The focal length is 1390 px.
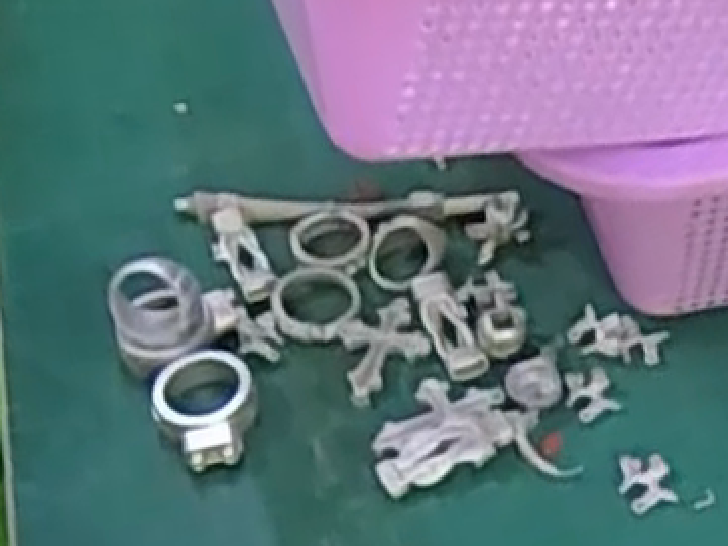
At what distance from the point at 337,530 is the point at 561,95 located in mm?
124

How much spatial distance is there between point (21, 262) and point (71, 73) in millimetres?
89

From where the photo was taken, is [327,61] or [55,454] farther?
[55,454]

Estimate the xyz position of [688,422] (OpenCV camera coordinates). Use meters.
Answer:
(0.081, 0.037, 0.343)

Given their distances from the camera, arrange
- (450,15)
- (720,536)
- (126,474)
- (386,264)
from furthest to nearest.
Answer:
1. (386,264)
2. (126,474)
3. (720,536)
4. (450,15)

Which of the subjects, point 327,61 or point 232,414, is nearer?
point 327,61

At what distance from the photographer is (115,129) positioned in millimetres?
456

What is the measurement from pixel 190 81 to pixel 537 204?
0.127 meters

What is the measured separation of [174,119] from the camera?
452mm

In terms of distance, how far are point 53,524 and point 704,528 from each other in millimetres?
161

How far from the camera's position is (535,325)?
37.1cm

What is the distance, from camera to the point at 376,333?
375 mm

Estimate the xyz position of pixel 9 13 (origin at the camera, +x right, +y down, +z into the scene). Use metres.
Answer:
(-0.128, -0.094, 0.516)

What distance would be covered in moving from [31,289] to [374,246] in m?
0.102

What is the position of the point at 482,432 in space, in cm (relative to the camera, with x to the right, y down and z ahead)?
(3.0, 4.0, 34.4)

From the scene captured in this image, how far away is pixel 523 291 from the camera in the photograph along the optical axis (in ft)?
1.252

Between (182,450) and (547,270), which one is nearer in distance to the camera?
(182,450)

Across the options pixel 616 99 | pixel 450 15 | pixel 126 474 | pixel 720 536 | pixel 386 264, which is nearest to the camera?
pixel 450 15

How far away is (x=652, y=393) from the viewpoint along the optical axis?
1.159 feet

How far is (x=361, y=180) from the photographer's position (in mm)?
412

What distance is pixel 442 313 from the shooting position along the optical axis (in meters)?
0.379

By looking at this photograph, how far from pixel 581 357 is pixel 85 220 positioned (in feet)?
0.531

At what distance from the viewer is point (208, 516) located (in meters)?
0.347
